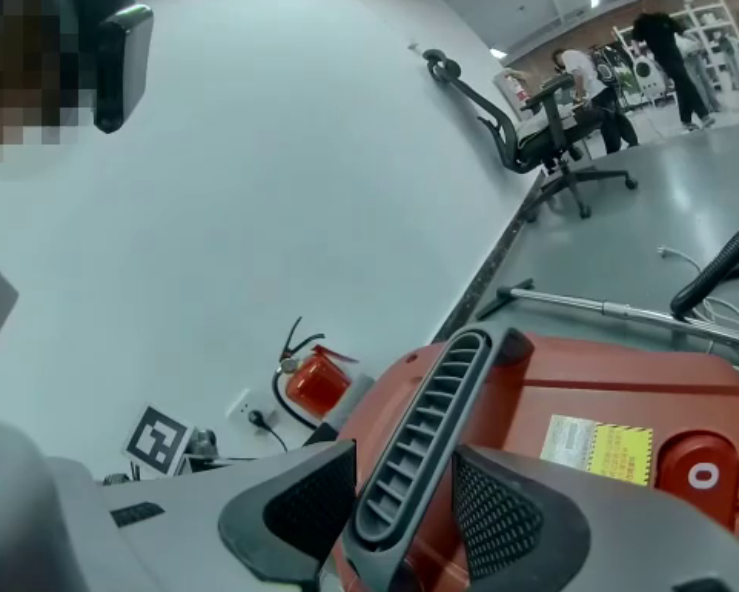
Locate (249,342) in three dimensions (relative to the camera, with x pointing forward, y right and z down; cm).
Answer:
(54.2, -29.7, 10.6)

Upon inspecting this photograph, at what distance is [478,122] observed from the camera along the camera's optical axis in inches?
47.35

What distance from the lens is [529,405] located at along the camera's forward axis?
90mm

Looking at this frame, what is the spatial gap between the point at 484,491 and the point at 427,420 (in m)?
0.04

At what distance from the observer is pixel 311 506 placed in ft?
0.21

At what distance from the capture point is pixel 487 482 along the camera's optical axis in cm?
6.1

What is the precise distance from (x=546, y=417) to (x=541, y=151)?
1.33 m

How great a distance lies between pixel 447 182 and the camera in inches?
37.76

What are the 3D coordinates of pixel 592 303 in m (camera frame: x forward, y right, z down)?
(0.430, 0.558, 0.001)

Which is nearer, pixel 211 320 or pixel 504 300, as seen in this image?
pixel 211 320

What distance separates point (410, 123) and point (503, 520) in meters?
1.21

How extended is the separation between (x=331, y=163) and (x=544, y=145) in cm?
98.0

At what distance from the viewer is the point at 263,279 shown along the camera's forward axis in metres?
0.58

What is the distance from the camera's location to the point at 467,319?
87.8cm

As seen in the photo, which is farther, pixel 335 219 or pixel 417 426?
pixel 335 219

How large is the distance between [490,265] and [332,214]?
75.0 centimetres

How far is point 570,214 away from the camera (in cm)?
94.2

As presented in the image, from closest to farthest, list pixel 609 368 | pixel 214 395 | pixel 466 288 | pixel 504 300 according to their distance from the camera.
1. pixel 609 368
2. pixel 214 395
3. pixel 504 300
4. pixel 466 288

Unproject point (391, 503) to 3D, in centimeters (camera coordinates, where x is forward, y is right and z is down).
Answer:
(7.3, 0.6, 8.5)

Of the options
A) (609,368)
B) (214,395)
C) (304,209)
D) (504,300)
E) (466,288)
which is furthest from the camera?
(466,288)

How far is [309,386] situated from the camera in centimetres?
47.8

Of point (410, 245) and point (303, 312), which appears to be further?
point (410, 245)

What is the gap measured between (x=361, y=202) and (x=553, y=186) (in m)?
1.17
